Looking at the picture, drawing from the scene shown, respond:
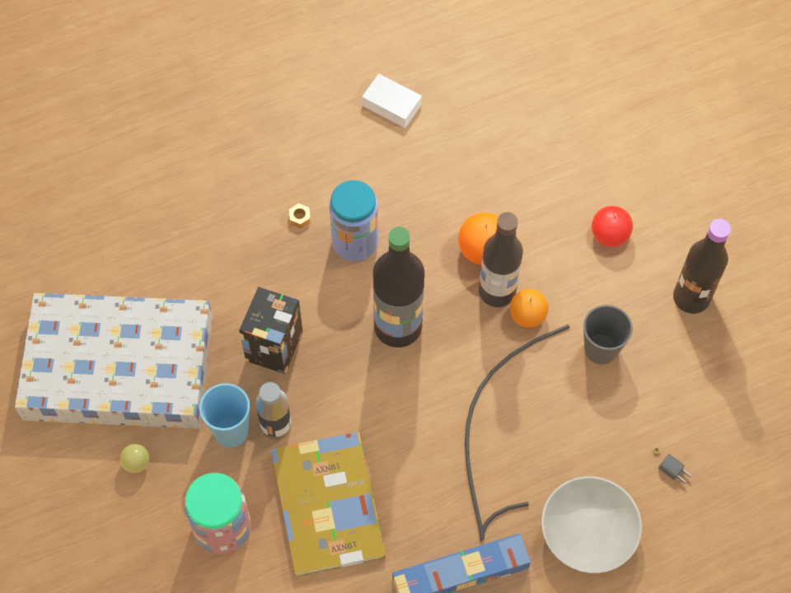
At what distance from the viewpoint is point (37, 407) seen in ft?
7.49

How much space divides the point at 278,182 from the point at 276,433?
1.474ft

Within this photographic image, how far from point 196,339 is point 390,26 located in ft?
2.25

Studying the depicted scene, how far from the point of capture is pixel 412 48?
8.629 ft

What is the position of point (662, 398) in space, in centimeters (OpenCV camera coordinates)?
(40.9, 15.6, 235.4)

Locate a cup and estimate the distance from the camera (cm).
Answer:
(226, 413), 232.4 cm

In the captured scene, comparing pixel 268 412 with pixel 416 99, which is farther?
pixel 416 99

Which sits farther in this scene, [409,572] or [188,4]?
[188,4]

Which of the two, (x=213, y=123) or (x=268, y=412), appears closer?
(x=268, y=412)

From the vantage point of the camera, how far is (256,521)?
2267 millimetres

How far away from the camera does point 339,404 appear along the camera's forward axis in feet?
7.70

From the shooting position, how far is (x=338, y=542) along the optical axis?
2.24 metres

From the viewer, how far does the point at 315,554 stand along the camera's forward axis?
2.23 meters

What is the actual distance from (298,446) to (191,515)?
23.0cm

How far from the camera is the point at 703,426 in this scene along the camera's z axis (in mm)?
2335

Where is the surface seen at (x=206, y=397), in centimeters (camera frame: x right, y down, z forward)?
(-27.7, 14.8, 224.7)

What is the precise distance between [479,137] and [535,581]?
2.477 feet

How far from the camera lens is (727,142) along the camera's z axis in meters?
2.55
